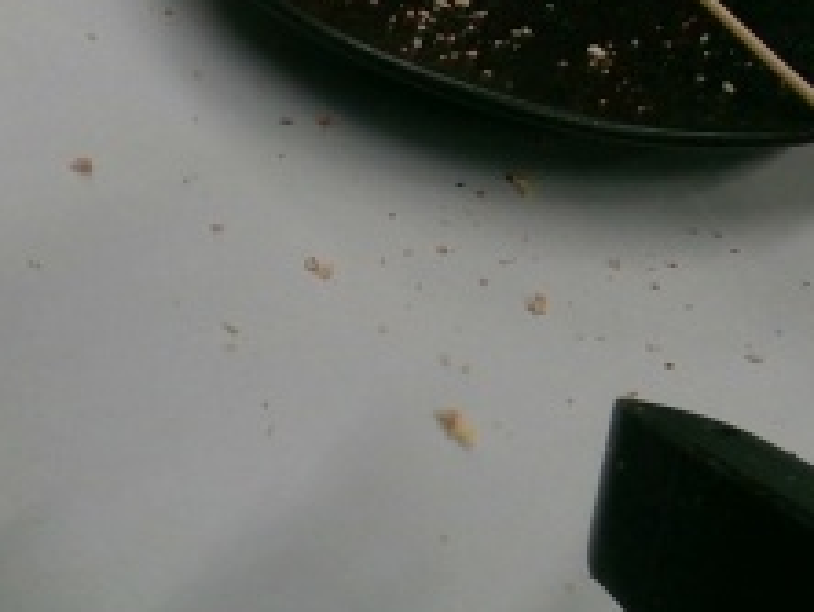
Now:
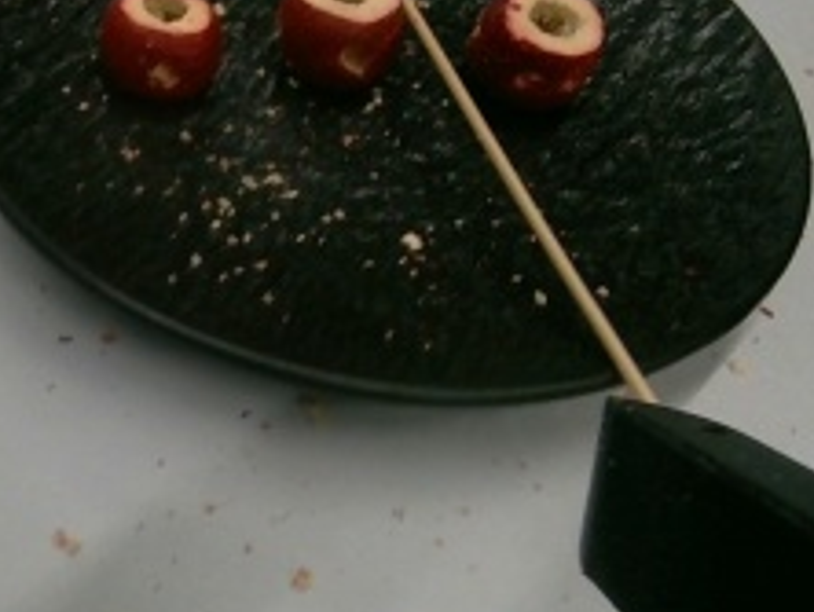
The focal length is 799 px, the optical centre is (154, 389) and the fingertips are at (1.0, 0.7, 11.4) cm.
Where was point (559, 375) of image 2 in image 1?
[770, 128]
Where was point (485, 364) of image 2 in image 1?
[700, 119]
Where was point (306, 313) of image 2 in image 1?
[524, 84]
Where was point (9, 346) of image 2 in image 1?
[236, 122]
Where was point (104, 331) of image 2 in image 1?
[322, 116]
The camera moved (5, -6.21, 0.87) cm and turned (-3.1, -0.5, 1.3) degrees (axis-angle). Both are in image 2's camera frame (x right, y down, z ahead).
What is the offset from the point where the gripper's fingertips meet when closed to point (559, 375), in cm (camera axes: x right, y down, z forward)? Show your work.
Match in image 1: (770, 128)
Lens distortion: small
Corrected for the turn = (770, 128) rotated by (3.1, 0.5, -1.3) degrees = (787, 63)
Parallax in y = 63 - 375 = -312 px
Pixels from centre = 63 - 389 = -326 px
Depth = (focal length * move down - pixels from centre * move ahead) / parallax = (799 * (-6.21) - (-326) * 0.87) / (-312) = (-4961.79 - (-283.62)) / (-312) = -4678.17 / (-312) = 15.0 cm
Right of the camera = (x - centre x) * depth / focal length = (559 - 154) * 15.0 / 799 = 7.6 cm
Down from the camera = (y - centre y) * depth / focal length = (375 - 389) * 15.0 / 799 = -0.3 cm
From the fingertips = (right, down, depth) - fingertips = (7.6, -0.3, 15.0) - (1.0, 0.7, 11.4) = (6.6, -1.0, 3.6) cm
Between the fingers? no
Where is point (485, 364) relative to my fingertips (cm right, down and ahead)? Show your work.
Match in image 1: (700, 119)
Lens distortion: small
Corrected for the turn = (700, 119) rotated by (3.1, 0.5, -1.3) degrees = (715, 55)
Parallax in y = 55 - 364 = -309 px
Pixels from centre = 55 - 389 = -334 px
Depth = (focal length * move down - pixels from centre * move ahead) / parallax = (799 * (-6.21) - (-334) * 0.87) / (-309) = (-4961.79 - (-290.58)) / (-309) = -4671.21 / (-309) = 15.1 cm
Right of the camera = (x - centre x) * depth / focal length = (485 - 154) * 15.1 / 799 = 6.3 cm
Down from the camera = (y - centre y) * depth / focal length = (364 - 389) * 15.1 / 799 = -0.5 cm
From the fingertips = (right, down, depth) - fingertips = (6.3, -0.5, 15.1) - (1.0, 0.7, 11.4) = (5.3, -1.2, 3.7) cm
Between the fingers? no
